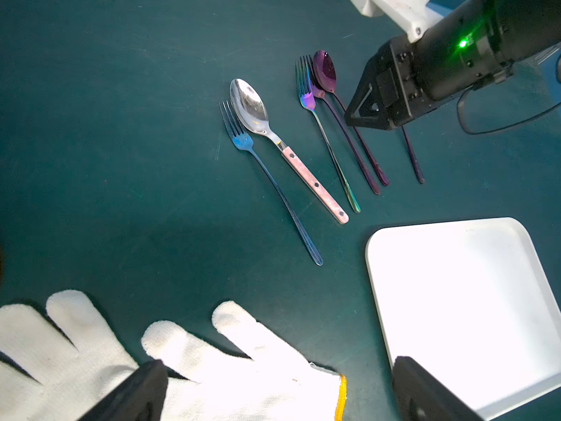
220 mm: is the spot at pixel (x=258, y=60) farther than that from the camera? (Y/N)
Y

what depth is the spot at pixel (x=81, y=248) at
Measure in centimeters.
21.1 cm

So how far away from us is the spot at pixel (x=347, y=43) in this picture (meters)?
0.410 m

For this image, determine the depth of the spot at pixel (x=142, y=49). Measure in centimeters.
29.6 cm

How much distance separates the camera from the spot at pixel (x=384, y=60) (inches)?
8.8 in

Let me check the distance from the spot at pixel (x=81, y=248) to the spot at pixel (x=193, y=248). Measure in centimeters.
9.6 cm

